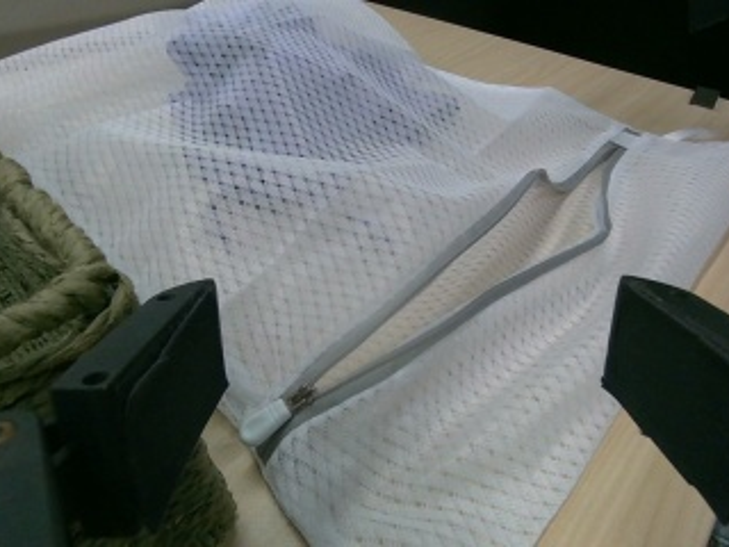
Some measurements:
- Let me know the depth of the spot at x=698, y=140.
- ~38.9 centimeters
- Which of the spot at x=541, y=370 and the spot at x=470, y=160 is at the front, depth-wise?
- the spot at x=541, y=370
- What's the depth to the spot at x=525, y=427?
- ~20.2 centimeters
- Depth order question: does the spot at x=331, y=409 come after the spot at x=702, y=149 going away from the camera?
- nope
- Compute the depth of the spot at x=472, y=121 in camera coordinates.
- ~38.2 centimeters
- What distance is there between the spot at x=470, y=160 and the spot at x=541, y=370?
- ~17.7 centimeters
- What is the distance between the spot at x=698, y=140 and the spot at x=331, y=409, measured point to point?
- ~37.2 centimeters
